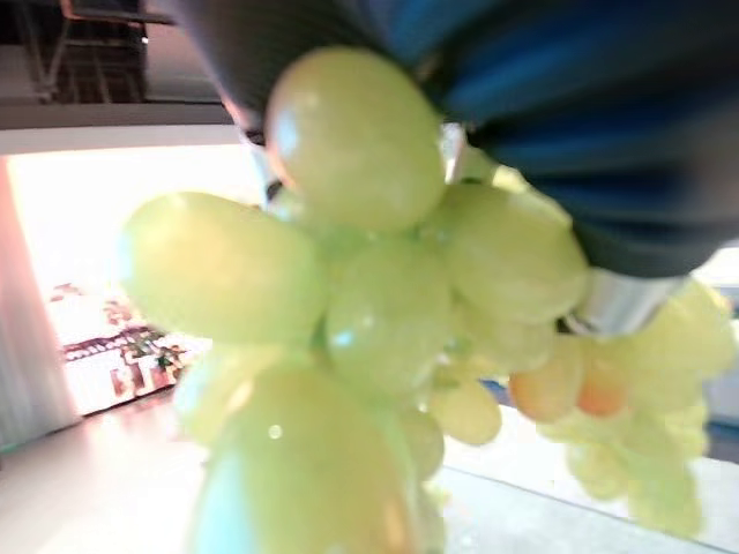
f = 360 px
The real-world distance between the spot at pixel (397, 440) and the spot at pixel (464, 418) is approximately 6 centimeters.
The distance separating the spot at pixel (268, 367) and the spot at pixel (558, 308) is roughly 6 centimeters.
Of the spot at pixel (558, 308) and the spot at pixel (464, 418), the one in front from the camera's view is the spot at pixel (558, 308).
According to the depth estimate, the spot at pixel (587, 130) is 5 centimeters from the camera.
